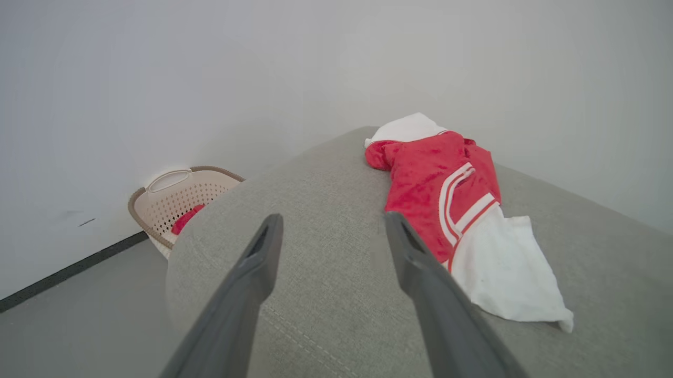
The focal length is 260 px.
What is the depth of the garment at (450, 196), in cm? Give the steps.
Physical span ~ 35.1 cm
Edges: (383, 126), (573, 323)
Span in the image = sqrt((573 - 383)**2 + (323 - 126)**2) = 274 px
Depth = focal length * physical span / span in the image = 260 * 35.1 / 274 = 33.3 cm
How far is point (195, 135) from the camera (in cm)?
76.9
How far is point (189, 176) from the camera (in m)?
0.782
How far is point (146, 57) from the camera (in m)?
0.586
